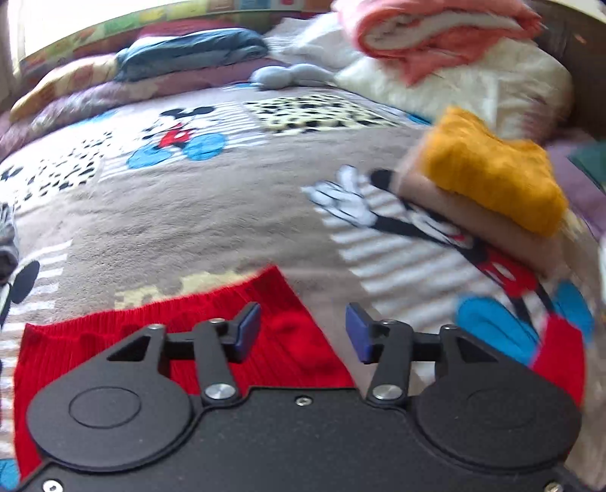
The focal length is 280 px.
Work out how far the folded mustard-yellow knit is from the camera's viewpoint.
24.4 centimeters

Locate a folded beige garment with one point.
(473, 223)

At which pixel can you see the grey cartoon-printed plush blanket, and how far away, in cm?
(197, 212), 31.0 centimeters

